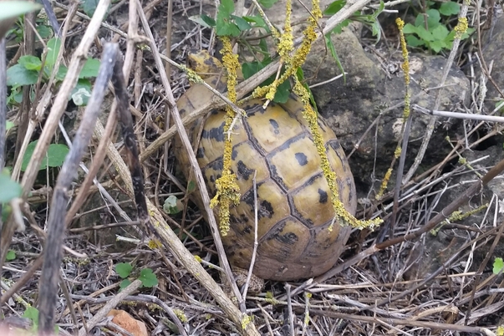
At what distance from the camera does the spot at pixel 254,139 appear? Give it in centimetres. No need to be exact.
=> about 51 centimetres
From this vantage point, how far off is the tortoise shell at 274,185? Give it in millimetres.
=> about 501 millimetres
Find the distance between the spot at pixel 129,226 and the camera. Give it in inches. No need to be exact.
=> about 21 inches
